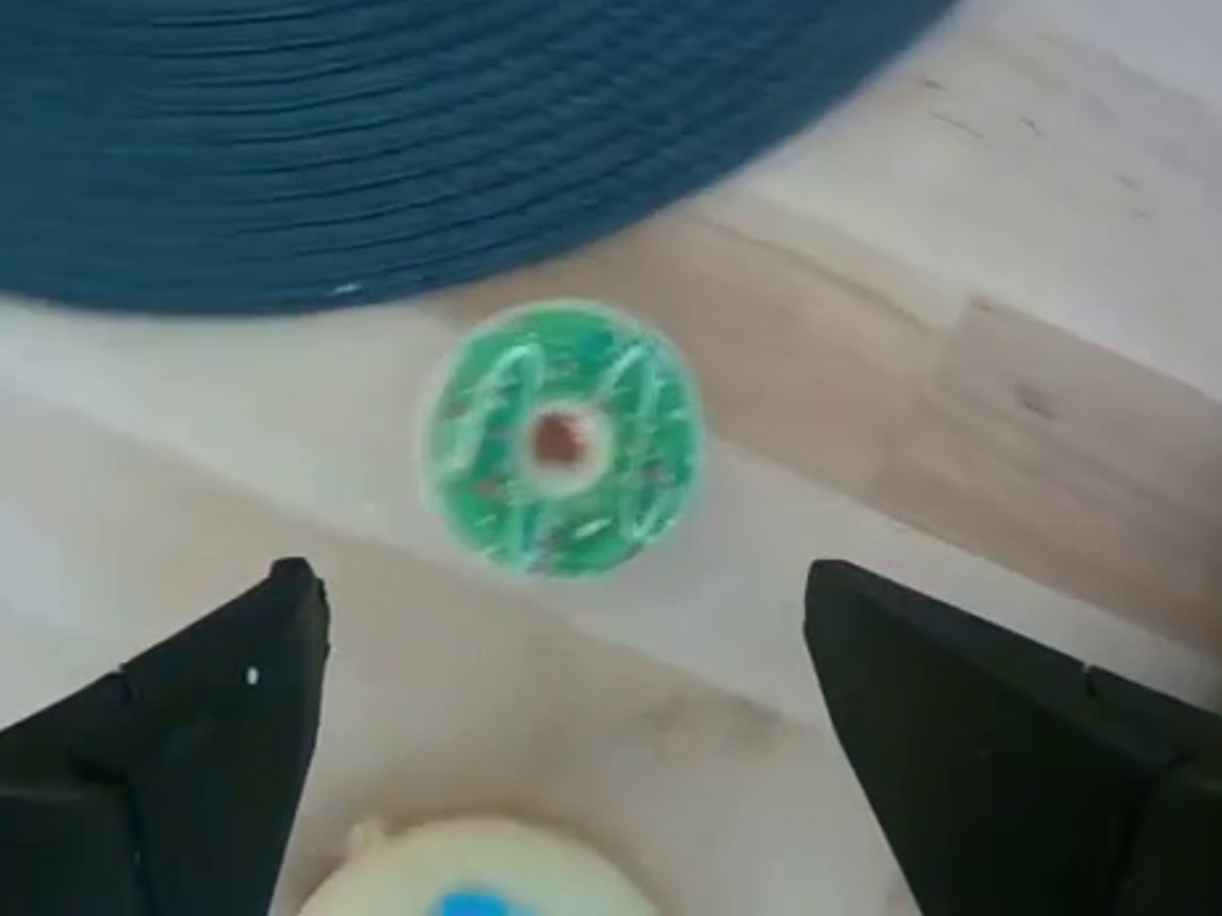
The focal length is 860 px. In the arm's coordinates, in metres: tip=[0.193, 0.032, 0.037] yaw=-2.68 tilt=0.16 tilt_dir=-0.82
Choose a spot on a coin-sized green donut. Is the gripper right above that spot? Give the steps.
Coin-sized green donut: at (563, 442)
Where the gripper would land: (565, 526)
Offset right in the picture ≈ -0.001 m
Offset up in the picture ≈ 0.014 m
Picture right, in the arm's axes = (cos(yaw), sin(yaw)) = (cos(-2.68), sin(-2.68)) = (-0.895, -0.445)
Picture up, in the arm's axes = (-sin(yaw), cos(yaw)) = (0.445, -0.895)
Move = offset right × picture right + offset up × picture up = -0.001 × (-0.895, -0.445) + 0.014 × (0.445, -0.895) = (0.007, -0.012) m
New position = tip + move = (0.193, 0.032) + (0.007, -0.012) = (0.200, 0.020) m
Distance to move = √(0.007² + (-0.012)²) = 0.014 m
Lined up (within 0.02 m)? 0.014 < 0.02, so yes
